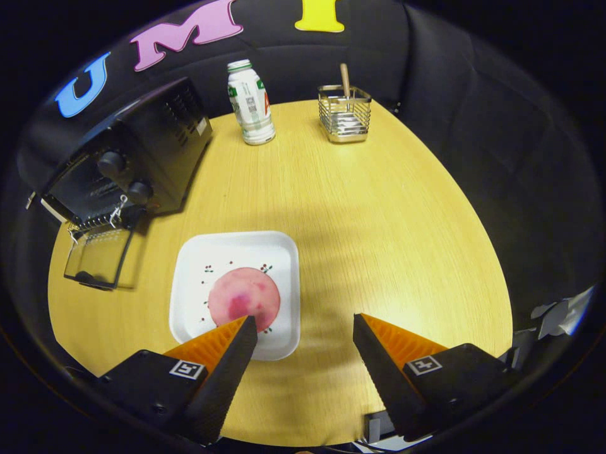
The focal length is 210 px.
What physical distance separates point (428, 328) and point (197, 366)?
21.8 cm

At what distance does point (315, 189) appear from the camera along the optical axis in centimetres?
28.4

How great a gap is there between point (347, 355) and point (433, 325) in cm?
10.1

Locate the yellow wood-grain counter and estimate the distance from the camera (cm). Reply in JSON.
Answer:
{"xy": [388, 227], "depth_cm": 23.8}

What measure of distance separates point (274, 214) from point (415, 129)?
791 millimetres

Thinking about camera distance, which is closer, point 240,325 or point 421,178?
point 240,325

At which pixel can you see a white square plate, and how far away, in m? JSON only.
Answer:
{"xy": [193, 265], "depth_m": 0.237}

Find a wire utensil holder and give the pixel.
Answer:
(346,113)

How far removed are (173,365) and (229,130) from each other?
0.51 meters

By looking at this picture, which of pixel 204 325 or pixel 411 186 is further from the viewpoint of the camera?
pixel 411 186

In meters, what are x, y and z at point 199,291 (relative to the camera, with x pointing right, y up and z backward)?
(-0.127, -0.088, -0.219)

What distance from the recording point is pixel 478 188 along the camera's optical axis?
0.53 m

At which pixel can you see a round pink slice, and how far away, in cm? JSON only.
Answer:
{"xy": [243, 298], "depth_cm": 20.8}

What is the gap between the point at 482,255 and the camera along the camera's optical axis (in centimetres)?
19.8

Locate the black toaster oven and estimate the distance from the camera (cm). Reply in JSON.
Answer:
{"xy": [149, 145], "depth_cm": 18.7}

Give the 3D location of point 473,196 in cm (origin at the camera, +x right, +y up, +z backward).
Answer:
(63.9, 14.2, -57.5)

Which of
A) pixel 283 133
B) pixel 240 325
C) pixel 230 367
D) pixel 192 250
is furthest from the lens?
pixel 283 133

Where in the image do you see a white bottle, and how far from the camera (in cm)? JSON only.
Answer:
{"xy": [250, 103], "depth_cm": 28.1}

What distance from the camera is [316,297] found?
20.4 cm

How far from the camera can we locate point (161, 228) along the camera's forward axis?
283mm

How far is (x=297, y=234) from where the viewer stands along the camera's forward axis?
0.25 meters

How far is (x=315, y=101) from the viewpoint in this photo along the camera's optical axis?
473 millimetres

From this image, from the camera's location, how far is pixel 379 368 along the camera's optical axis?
78 mm
